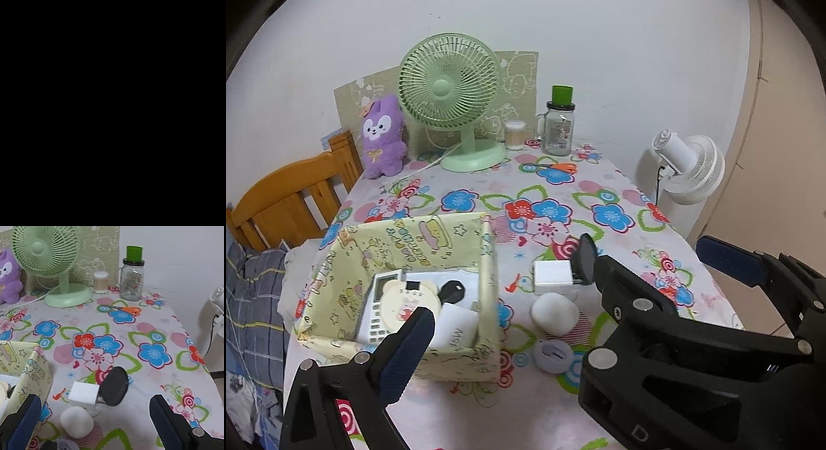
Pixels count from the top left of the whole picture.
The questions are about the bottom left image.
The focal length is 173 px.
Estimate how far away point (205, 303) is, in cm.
72.1
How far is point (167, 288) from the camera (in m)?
0.684
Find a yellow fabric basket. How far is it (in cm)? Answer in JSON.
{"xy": [38, 375], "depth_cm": 25.6}
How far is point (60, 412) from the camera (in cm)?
28.2
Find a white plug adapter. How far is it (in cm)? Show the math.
Location: (84, 394)
Edges: (69, 392), (97, 397)
Size in the image = sqrt((97 - 69)^2 + (397 - 392)^2) = 28 px
Physical size ≈ 4.7 cm
Distance from the camera = focal length * physical size / size in the image = 173 * 4.7 / 28 = 29.0 cm
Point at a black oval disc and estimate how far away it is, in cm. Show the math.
Location: (115, 390)
Edges: (109, 405), (119, 366)
Size in the image = sqrt((119 - 109)^2 + (405 - 366)^2) = 40 px
Physical size ≈ 7.1 cm
Distance from the camera = focal length * physical size / size in the image = 173 * 7.1 / 40 = 30.7 cm
